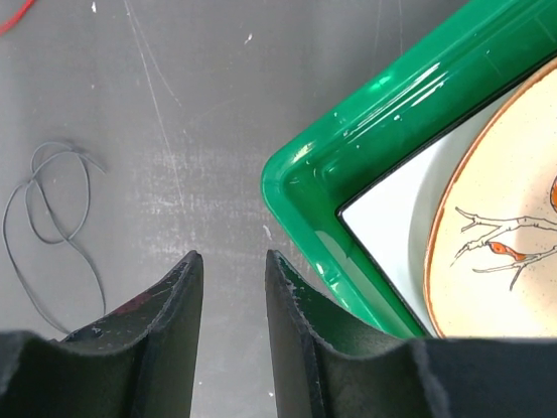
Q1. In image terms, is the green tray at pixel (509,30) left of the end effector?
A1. No

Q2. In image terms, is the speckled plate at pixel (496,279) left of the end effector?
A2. No

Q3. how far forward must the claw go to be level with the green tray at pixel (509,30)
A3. 4.3 inches

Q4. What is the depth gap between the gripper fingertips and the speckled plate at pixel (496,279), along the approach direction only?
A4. 0.7 inches

